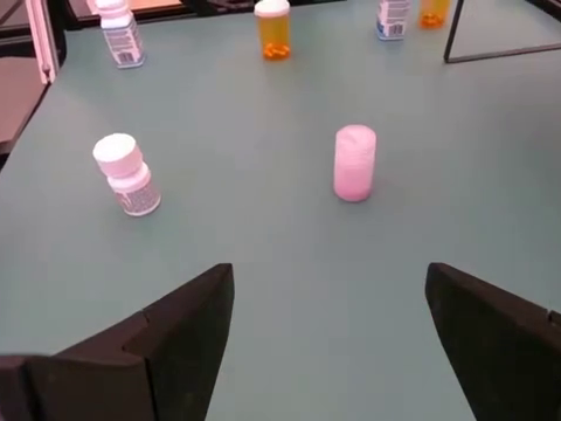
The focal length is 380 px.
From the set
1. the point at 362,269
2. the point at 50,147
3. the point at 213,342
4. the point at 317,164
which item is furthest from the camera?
the point at 50,147

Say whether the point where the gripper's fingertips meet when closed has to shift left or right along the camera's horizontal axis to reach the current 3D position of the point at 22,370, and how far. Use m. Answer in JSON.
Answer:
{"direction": "left", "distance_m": 0.038}

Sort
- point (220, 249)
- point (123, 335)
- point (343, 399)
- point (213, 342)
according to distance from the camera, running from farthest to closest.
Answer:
point (220, 249) → point (343, 399) → point (213, 342) → point (123, 335)

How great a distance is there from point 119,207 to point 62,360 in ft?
1.10

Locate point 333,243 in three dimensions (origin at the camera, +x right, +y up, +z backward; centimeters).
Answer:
(4.3, -2.7, -30.4)

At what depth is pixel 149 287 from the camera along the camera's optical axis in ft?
0.96

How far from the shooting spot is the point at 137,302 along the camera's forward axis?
11.13 inches

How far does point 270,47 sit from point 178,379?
1.656 feet

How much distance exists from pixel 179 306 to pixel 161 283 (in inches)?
9.04

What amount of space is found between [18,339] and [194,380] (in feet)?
0.86

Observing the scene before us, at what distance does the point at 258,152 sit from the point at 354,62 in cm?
21.2

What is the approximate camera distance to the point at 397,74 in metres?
0.47

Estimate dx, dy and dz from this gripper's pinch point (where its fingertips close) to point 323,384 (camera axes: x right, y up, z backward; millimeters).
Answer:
(12, -88, -123)

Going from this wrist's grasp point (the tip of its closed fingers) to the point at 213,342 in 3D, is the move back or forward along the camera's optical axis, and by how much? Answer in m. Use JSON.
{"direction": "back", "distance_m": 0.021}

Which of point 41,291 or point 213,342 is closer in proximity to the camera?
point 213,342

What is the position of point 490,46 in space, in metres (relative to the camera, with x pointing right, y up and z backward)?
(0.284, 0.222, -0.500)

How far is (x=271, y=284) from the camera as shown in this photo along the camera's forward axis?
284mm

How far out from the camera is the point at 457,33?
530 millimetres

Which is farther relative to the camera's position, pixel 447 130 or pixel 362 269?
pixel 447 130

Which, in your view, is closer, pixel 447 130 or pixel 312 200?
pixel 312 200

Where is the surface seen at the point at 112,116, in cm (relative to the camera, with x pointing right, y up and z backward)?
(-19.9, 11.2, -45.5)

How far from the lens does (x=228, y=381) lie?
23.9 centimetres

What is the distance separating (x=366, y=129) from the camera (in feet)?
0.98

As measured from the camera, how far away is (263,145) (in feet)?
1.30

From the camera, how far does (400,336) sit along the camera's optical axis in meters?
0.25

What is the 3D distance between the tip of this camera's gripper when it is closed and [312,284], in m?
0.18

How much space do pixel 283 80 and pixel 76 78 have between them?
0.28m
